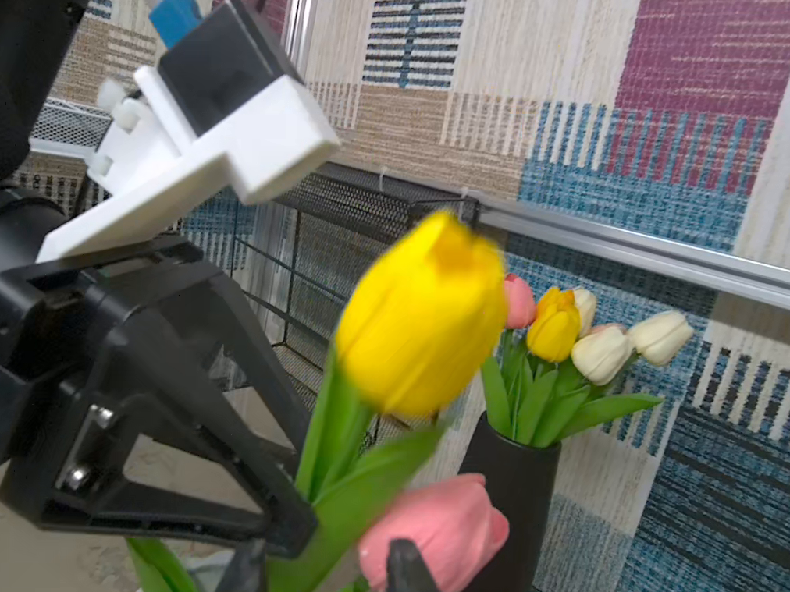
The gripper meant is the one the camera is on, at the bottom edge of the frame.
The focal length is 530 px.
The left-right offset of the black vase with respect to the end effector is 16.3 cm to the right.
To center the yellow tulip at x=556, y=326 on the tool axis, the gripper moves 18.1 cm to the right and 12.9 cm down.
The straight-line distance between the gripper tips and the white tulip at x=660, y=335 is 39.0 cm.
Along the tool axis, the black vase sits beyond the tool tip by 26.0 cm.
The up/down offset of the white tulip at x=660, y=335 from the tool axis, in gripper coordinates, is 12.7 cm down.
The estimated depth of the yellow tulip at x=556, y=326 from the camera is 40.8 cm.
